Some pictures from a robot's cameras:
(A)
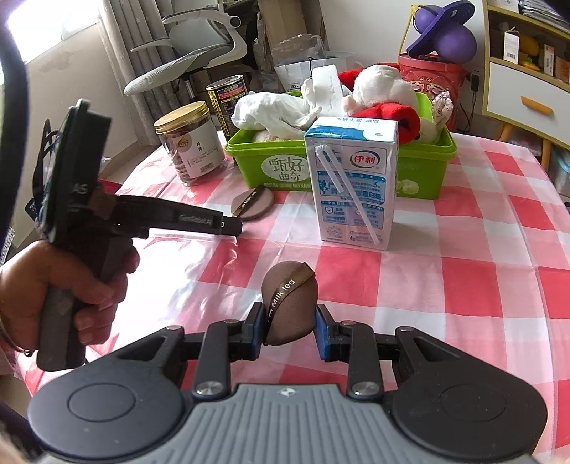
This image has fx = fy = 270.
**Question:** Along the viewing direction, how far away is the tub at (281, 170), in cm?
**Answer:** 28.0

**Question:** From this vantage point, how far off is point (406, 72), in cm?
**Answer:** 74.7

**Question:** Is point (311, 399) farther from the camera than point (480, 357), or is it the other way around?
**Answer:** point (480, 357)

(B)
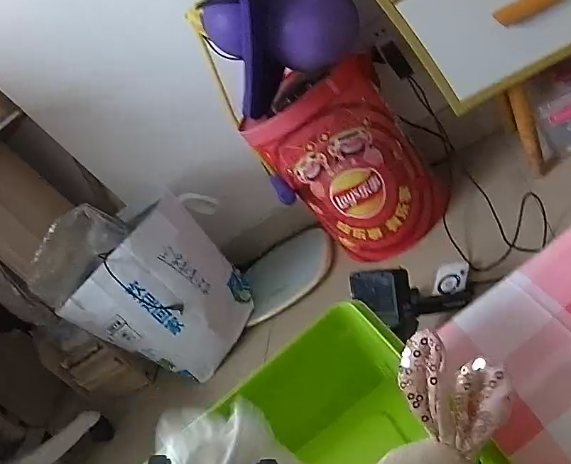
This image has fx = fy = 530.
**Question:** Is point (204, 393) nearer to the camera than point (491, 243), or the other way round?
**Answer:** point (491, 243)

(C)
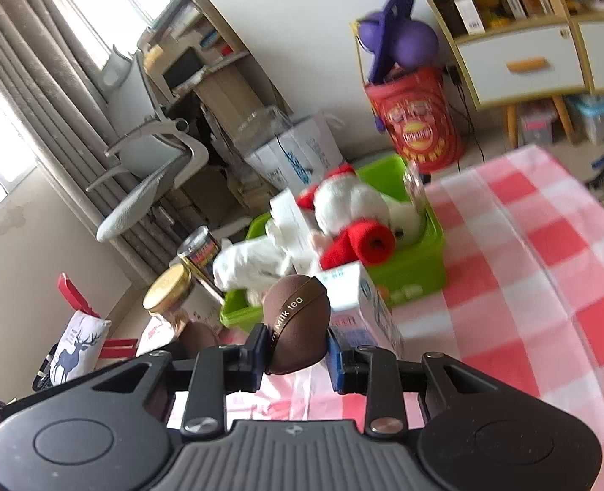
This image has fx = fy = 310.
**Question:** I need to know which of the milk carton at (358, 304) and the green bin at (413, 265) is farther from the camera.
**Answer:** green bin

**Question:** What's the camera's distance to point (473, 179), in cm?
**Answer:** 37.4

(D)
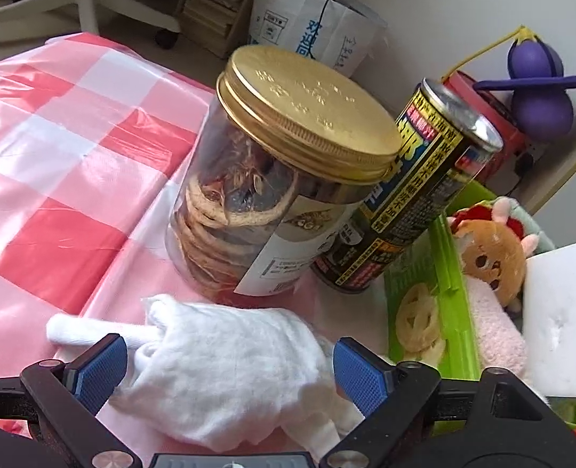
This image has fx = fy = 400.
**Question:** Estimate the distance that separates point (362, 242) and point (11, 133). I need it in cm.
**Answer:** 22.3

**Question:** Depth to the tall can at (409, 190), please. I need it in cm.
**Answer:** 19.1

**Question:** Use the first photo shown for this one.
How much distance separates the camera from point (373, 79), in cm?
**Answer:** 20.3

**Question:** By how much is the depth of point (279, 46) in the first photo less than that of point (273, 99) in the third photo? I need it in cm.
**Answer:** 46.0

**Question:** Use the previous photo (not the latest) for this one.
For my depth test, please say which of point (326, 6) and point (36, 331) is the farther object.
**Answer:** point (36, 331)

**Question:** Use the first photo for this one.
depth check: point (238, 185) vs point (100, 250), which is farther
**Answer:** point (238, 185)

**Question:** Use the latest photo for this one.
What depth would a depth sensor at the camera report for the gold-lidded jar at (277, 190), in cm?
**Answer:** 15.0

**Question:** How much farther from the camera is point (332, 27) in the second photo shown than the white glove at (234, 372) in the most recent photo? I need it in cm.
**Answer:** 64.7

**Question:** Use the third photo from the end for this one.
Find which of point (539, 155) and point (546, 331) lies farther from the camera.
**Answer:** point (539, 155)

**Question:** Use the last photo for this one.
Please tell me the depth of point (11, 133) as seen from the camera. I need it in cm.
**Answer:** 19.9

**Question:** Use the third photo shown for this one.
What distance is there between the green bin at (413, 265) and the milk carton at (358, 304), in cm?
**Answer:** 9.8

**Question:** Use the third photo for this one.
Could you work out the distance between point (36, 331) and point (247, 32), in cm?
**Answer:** 177.0

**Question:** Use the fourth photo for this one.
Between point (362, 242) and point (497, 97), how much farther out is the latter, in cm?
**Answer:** 65.5

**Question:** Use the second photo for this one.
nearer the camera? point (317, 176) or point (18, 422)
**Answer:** point (317, 176)

